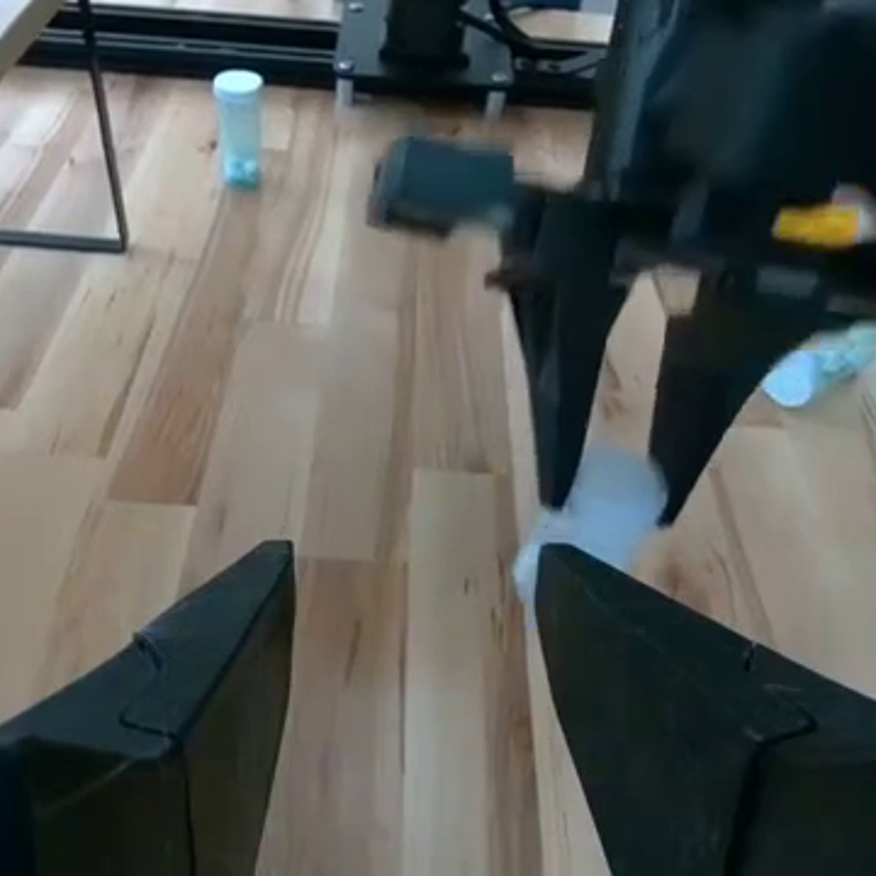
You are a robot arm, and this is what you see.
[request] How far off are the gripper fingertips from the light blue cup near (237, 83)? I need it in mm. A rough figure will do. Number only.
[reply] 407
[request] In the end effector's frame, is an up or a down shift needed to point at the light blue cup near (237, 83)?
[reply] up
